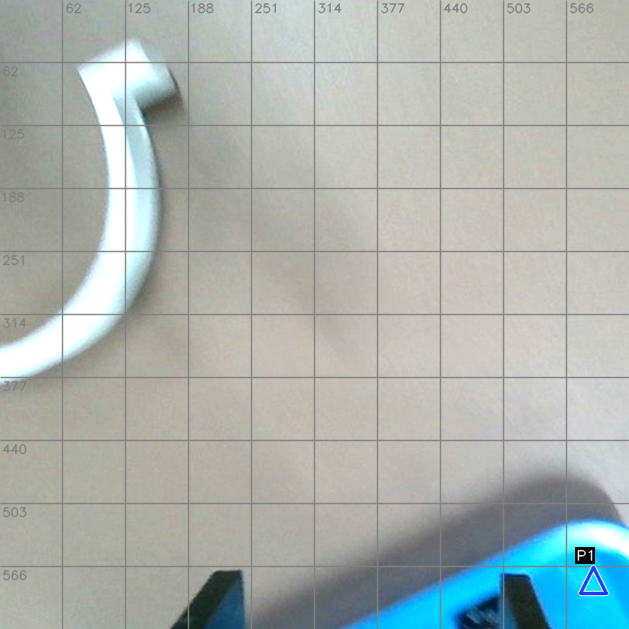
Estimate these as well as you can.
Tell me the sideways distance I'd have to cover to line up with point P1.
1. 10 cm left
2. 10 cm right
2.
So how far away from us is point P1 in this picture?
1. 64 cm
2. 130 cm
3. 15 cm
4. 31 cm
4.
